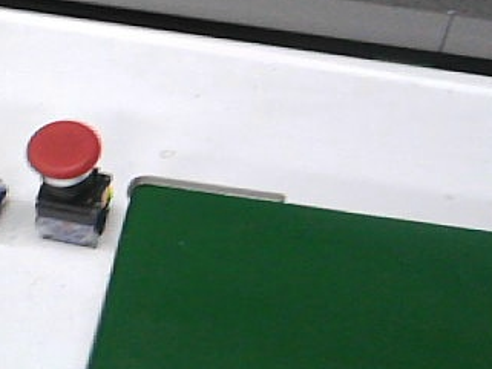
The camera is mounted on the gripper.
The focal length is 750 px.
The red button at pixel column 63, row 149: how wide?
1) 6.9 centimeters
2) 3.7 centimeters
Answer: 2)
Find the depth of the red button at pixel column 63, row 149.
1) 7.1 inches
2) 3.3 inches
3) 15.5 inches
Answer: 3)
